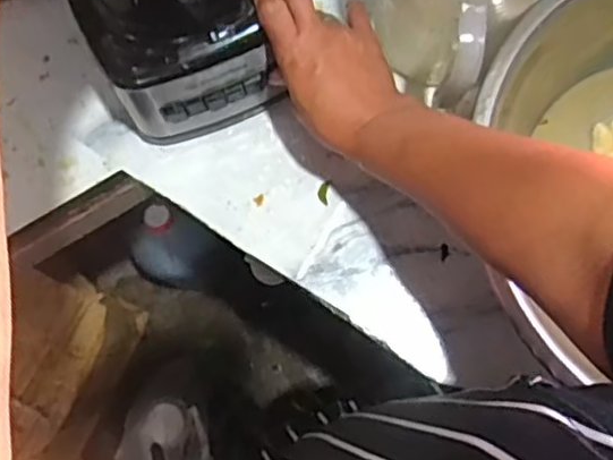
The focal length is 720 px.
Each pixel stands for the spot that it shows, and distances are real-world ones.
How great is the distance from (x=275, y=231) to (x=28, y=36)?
28.5 centimetres

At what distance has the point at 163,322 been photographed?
4.160 ft

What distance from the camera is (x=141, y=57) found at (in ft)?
1.630

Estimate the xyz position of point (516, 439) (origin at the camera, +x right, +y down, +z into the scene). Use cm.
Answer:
(7.0, 6.8, 24.5)

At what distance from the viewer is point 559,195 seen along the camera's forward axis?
0.335m

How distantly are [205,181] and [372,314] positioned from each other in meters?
0.177

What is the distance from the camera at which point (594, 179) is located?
0.322 metres

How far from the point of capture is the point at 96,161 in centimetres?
61.6

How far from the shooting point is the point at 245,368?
4.109 feet

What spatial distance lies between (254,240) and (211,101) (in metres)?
0.123

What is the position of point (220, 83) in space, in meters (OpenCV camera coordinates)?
(-0.063, -0.109, 0.524)

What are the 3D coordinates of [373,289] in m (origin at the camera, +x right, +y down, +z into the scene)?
(0.055, 0.047, 0.594)

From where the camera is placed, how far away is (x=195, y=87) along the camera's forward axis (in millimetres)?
524

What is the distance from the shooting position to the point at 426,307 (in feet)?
1.947

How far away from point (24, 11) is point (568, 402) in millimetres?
578

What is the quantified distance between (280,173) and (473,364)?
21.9 centimetres

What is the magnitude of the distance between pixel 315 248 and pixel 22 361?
1.808ft

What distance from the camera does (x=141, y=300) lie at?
1.259 meters
